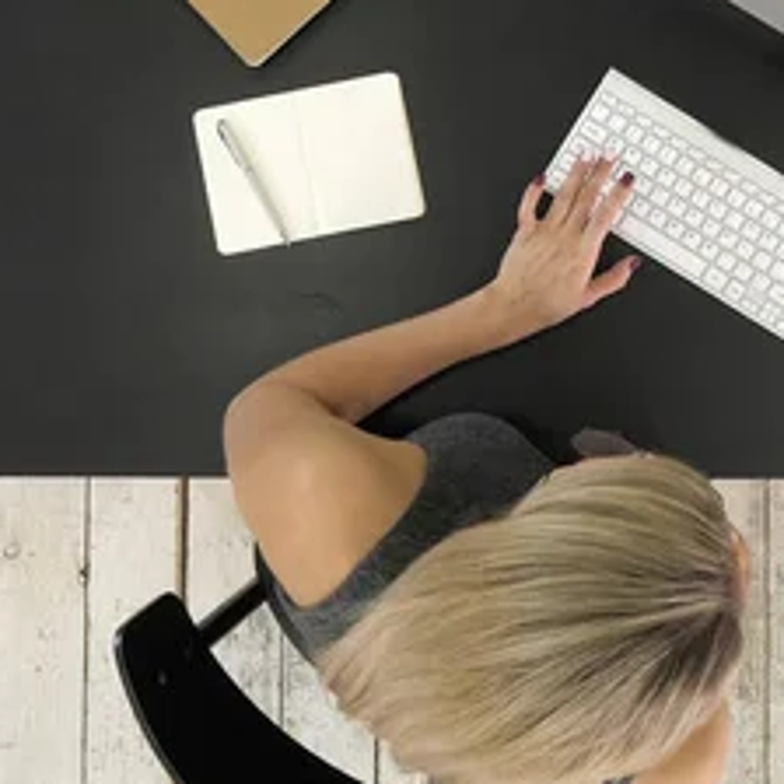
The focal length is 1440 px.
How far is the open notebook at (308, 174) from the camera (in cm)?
124.2
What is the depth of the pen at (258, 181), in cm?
123.3
